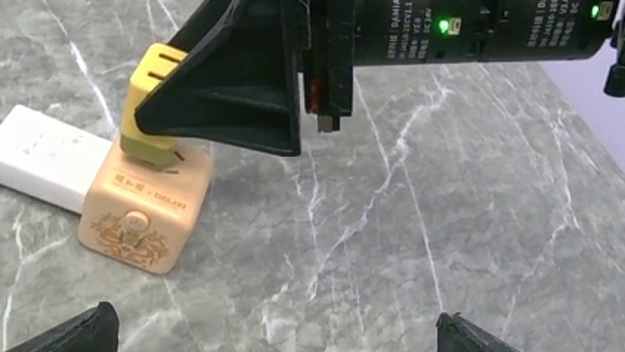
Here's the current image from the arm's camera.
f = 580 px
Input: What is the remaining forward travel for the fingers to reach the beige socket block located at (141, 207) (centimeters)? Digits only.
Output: 12.7
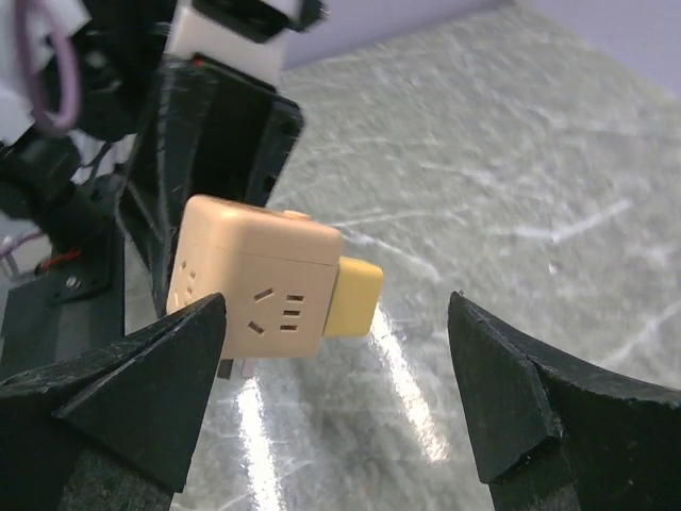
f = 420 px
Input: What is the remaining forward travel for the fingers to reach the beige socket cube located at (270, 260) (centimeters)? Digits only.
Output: 1.8
